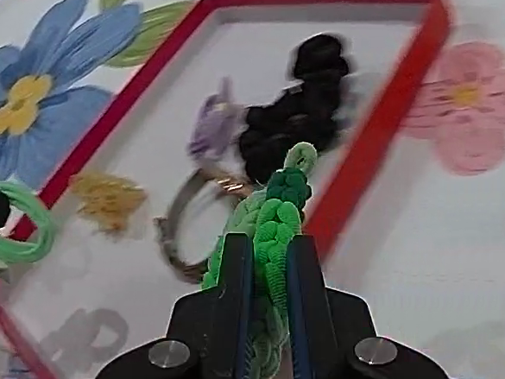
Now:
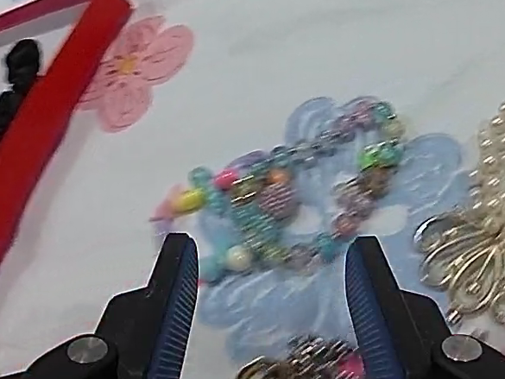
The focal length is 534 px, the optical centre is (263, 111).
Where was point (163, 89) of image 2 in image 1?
out of view
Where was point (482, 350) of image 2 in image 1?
on the gripper
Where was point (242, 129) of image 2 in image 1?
out of view
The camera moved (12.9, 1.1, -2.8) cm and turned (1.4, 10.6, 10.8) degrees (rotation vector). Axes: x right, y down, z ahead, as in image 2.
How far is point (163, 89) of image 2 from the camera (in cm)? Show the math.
Match in image 1: out of view, so can't triangulate
Estimated depth: about 27.1 cm
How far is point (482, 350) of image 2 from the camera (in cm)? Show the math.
Match in image 1: it moves with the camera, so can't triangulate
Estimated depth: about 7.9 cm
